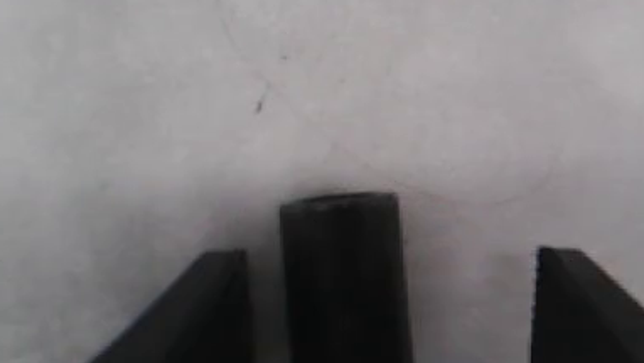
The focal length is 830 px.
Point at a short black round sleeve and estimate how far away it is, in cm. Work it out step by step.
Location: (346, 323)
Edge pixels: (286, 328), (409, 317)
Size in the image = √((409 − 286)² + (328 − 317)²) = 123 px
True size ≈ 1.7 cm
Distance from the camera = focal length × true size / size in the image = 830 × 1.7 / 123 = 11.5 cm
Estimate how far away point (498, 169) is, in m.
0.142
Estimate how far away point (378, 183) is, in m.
0.134
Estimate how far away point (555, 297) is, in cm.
10.6
